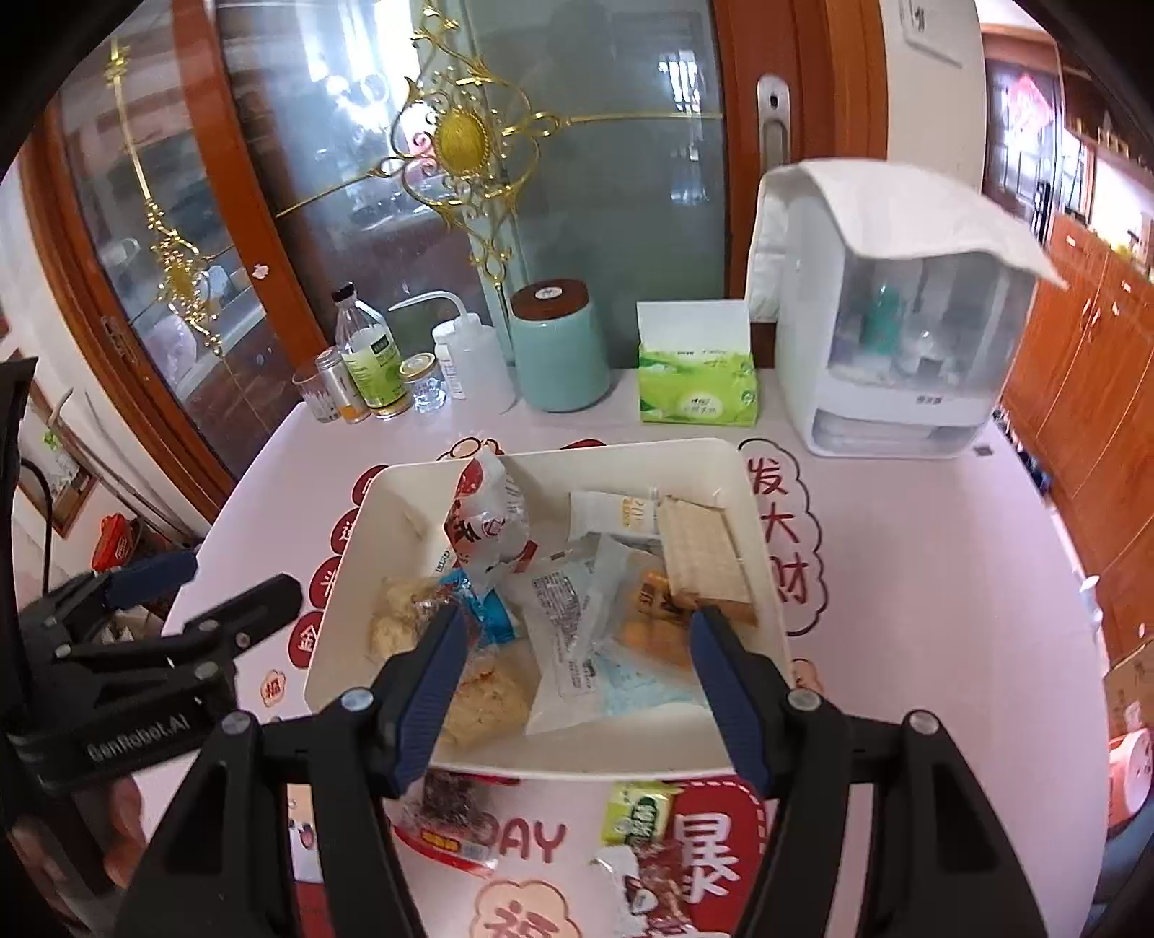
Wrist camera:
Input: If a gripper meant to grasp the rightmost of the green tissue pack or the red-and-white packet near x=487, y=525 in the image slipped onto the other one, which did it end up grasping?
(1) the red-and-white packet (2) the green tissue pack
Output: 1
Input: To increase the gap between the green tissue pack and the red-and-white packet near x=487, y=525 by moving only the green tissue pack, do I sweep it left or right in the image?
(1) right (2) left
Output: 1
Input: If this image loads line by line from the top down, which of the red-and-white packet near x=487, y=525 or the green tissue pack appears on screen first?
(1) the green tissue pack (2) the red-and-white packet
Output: 1
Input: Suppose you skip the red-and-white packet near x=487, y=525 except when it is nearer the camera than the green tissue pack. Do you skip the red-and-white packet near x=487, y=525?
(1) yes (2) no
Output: 2
